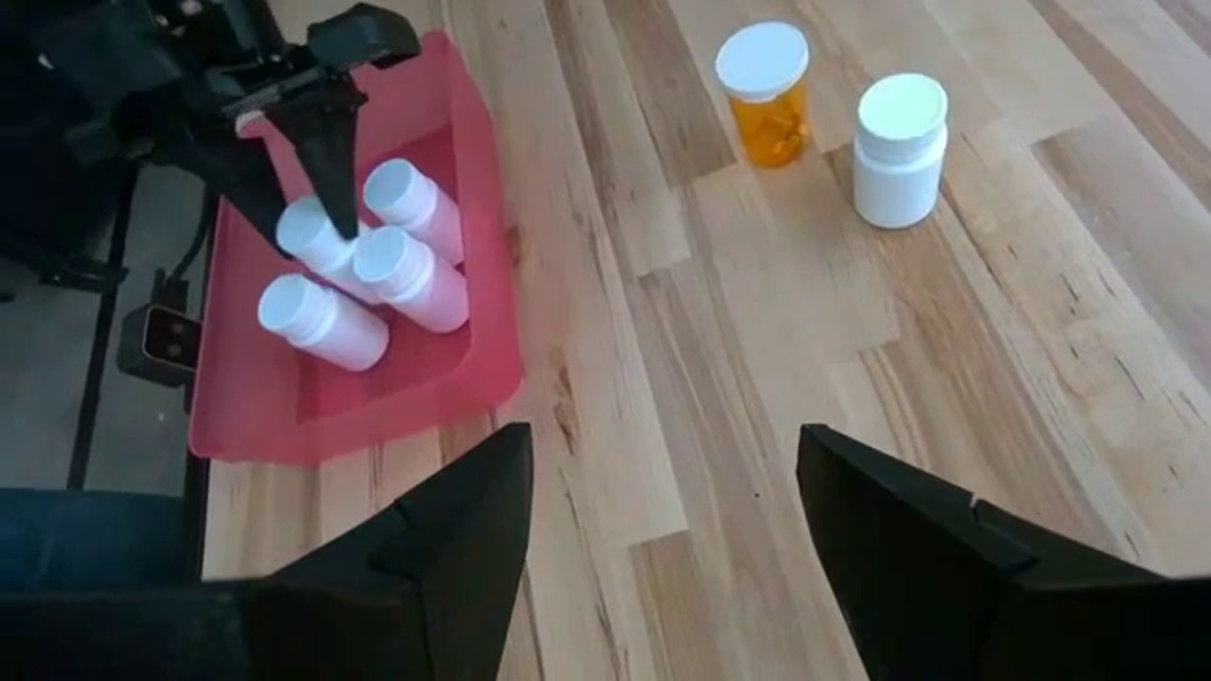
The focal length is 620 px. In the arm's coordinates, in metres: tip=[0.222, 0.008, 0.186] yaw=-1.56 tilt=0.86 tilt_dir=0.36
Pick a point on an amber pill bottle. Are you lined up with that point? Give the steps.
Amber pill bottle: pixel (763, 57)
Going straight down, the gripper lands at: (805, 554)
Offset right in the image ≈ 0.016 m (as if seen from straight overhead; perspective puts the point's pixel left of the landing spot)
Offset up in the image ≈ 0.227 m
Image right, in the arm's axes = (cos(yaw), sin(yaw)) = (cos(-1.56), sin(-1.56)) = (0.011, -1.000)
Image up, in the arm's axes = (-sin(yaw), cos(yaw)) = (1.000, 0.011)
Move = offset right × image right + offset up × image up = 0.016 × (0.011, -1.000) + 0.227 × (1.000, 0.011) = (0.227, -0.014) m
New position = tip + move = (0.222, 0.008) + (0.227, -0.014) = (0.449, -0.006) m
Length of the move = √(0.227² + (-0.014)²) = 0.227 m
Lined up (within 0.02 m)? 0.227 ≥ 0.02, so no
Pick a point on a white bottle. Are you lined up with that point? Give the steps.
White bottle: pixel (901, 106)
Going straight down, the gripper lands at: (805, 554)
Offset right in the image ≈ 0.070 m
Offset up in the image ≈ 0.173 m
Image right, in the arm's axes = (cos(yaw), sin(yaw)) = (cos(-1.56), sin(-1.56)) = (0.011, -1.000)
Image up, in the arm's axes = (-sin(yaw), cos(yaw)) = (1.000, 0.011)
Move = offset right × image right + offset up × image up = 0.070 × (0.011, -1.000) + 0.173 × (1.000, 0.011) = (0.174, -0.068) m
New position = tip + move = (0.222, 0.008) + (0.174, -0.068) = (0.396, -0.060) m
Length of the move = √(0.174² + (-0.068)²) = 0.187 m
Lined up (within 0.02 m)? 0.187 ≥ 0.02, so no
